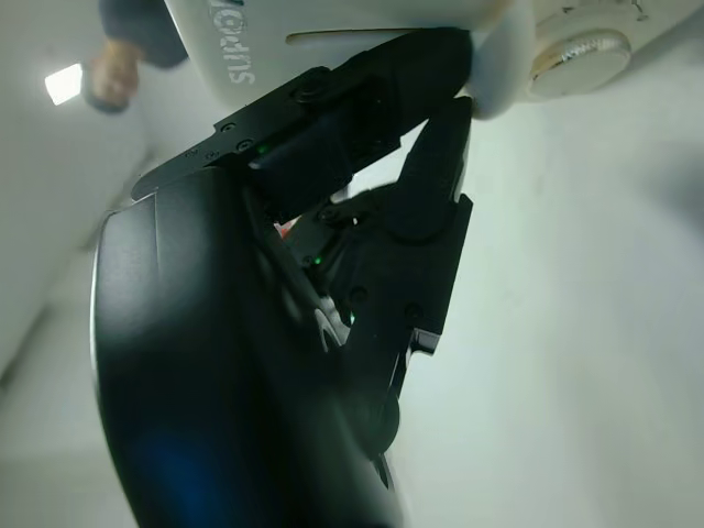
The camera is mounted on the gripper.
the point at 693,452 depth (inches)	4.8
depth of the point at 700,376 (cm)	12.3
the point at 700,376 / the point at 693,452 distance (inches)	1.2
